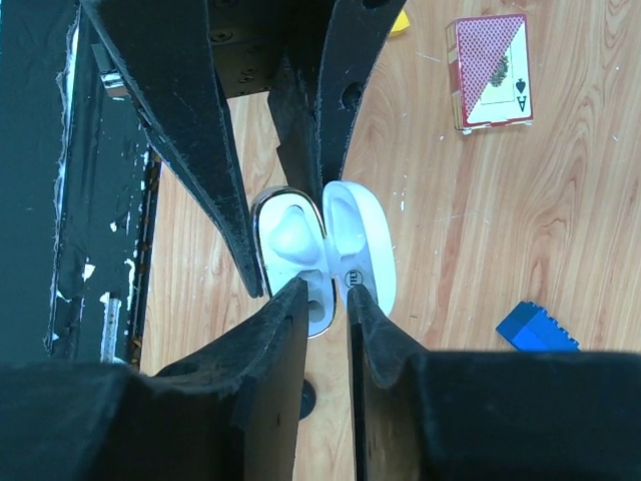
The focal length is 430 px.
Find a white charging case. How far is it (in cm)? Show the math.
Pixel: (328, 248)
Edges: (261, 267), (391, 244)
Apparent span = sqrt((391 - 261)**2 + (267 - 244)**2) = 132 px
Physical span ~ 4.3 cm
Depth = focal length * physical span / apparent span = 430 * 4.3 / 132 = 14.0 cm
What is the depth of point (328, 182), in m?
0.144
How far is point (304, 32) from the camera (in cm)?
11.7
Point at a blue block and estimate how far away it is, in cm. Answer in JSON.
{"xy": [532, 331], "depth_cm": 39.1}
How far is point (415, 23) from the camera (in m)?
0.371
